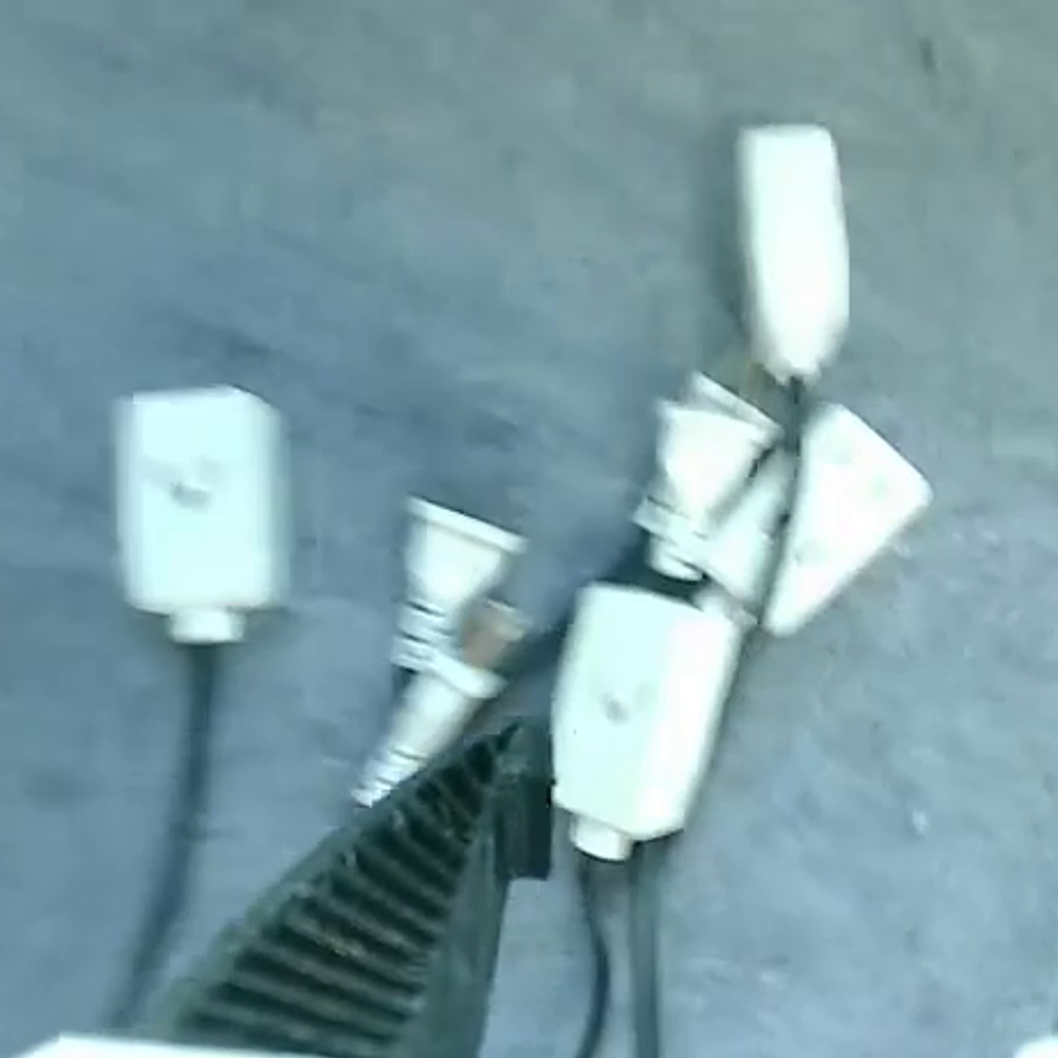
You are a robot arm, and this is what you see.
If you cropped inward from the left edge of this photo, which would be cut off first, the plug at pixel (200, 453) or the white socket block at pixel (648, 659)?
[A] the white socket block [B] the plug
[B]
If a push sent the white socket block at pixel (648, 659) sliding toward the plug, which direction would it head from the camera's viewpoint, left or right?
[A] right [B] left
[B]
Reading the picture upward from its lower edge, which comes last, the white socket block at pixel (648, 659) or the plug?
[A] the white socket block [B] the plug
[B]
